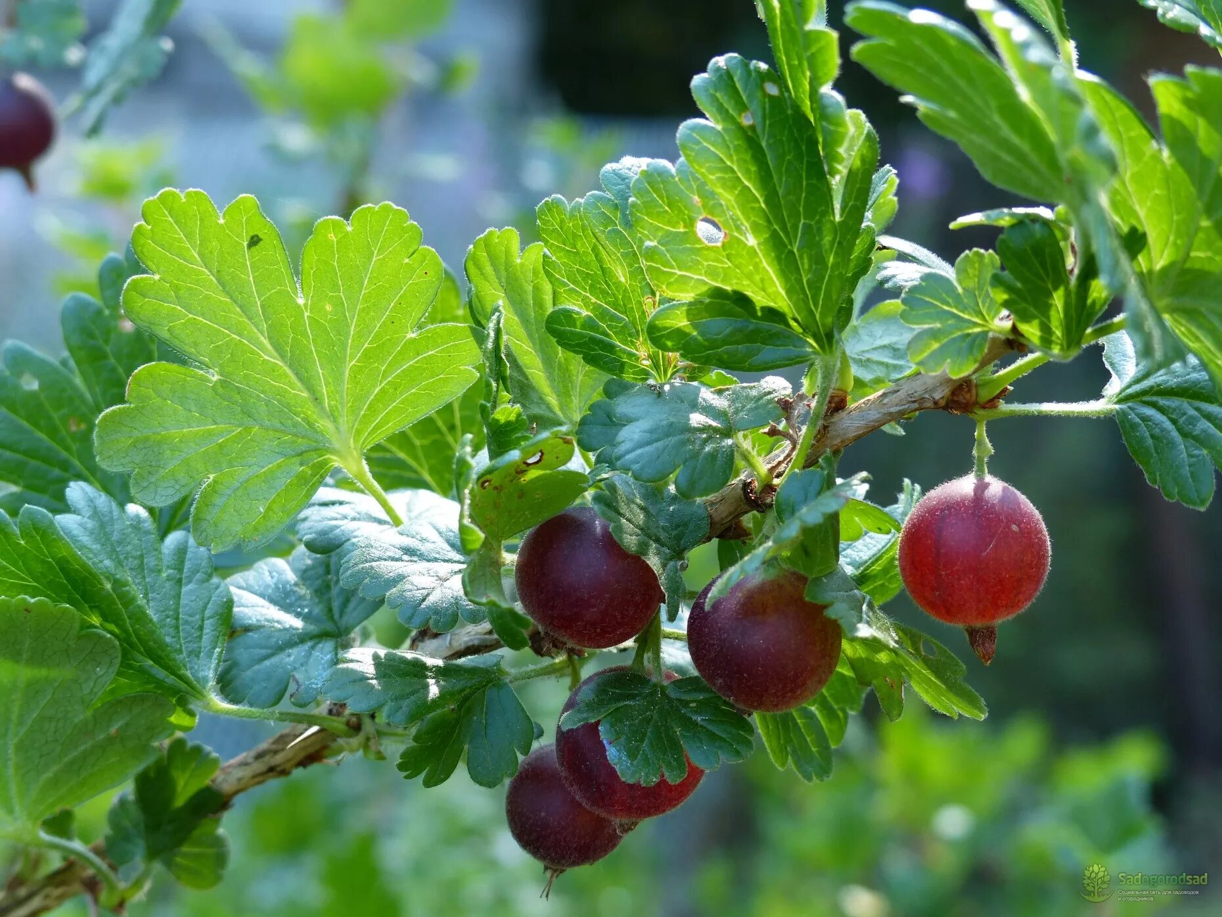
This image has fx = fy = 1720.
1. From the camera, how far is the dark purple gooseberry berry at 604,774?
Around 18.3 cm.
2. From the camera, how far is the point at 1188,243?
Around 16.2 cm.
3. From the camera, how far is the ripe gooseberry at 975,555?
Around 18.2 cm.
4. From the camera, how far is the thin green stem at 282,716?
Around 20.2 cm.
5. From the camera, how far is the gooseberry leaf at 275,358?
Around 19.5 cm.
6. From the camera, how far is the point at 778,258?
Around 17.6 cm.
